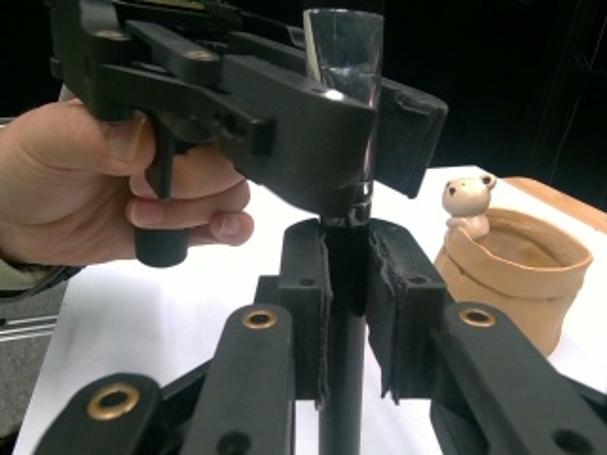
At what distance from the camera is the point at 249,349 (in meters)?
0.060

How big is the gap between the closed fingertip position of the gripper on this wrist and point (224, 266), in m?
0.229

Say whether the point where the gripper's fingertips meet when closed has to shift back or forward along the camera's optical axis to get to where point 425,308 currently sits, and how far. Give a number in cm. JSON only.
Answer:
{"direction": "back", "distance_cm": 4.0}

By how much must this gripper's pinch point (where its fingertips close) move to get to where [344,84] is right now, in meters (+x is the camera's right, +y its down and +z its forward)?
(-0.003, -0.032, -0.040)

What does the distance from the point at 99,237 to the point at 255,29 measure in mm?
125

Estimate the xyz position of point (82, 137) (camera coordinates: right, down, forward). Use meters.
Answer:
(-0.073, -0.030, 0.137)

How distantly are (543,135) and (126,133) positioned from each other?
143.9 cm

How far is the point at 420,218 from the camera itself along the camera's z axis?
0.431 metres

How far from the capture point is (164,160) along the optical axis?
147 millimetres

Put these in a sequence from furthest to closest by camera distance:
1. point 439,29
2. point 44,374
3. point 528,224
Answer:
point 439,29, point 528,224, point 44,374

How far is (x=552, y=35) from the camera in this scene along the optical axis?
1.151 m

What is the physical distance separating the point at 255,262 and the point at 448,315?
0.275 m

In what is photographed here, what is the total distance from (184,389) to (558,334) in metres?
0.246

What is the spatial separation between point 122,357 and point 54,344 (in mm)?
45

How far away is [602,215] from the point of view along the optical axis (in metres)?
0.508

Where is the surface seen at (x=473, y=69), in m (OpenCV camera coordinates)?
(0.467, -0.436, 1.125)

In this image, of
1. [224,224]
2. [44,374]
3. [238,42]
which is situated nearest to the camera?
[238,42]

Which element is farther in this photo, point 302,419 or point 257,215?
point 257,215

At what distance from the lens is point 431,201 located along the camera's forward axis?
47.4 centimetres

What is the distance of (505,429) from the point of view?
4.7cm

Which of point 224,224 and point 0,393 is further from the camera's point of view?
point 0,393

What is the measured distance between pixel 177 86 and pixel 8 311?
159.9cm

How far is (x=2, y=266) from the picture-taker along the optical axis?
195mm

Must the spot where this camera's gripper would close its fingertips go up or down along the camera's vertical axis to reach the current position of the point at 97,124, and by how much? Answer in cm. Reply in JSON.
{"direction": "up", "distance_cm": 4.0}

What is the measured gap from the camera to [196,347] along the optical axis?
0.818 ft

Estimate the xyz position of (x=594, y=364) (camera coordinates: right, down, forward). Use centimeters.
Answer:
(18.2, 8.6, 25.4)

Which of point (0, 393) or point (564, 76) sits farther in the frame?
point (564, 76)
